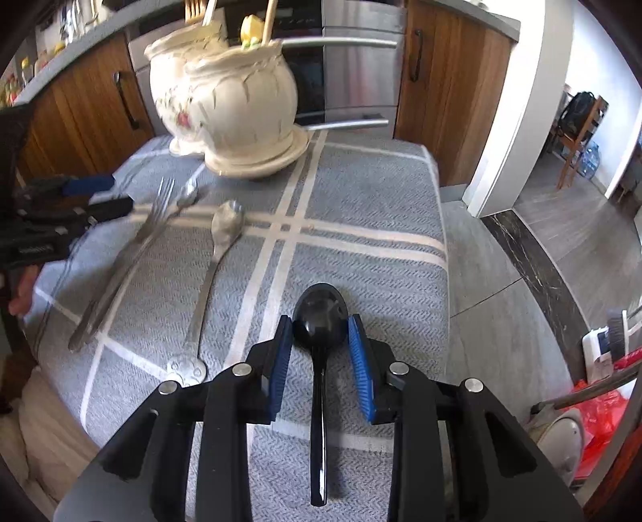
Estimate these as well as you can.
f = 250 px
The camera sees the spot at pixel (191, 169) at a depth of 23.2 centimeters.
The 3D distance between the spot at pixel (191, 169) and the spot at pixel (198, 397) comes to 24.3 centimeters.
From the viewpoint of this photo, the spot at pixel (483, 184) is 77.0 centimeters away.
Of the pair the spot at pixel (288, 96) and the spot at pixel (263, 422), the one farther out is the spot at pixel (288, 96).
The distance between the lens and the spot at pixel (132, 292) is 14.5 centimeters.
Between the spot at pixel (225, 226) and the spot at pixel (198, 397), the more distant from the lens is the spot at pixel (225, 226).
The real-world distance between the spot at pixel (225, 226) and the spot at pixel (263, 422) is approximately 13.5 centimeters.
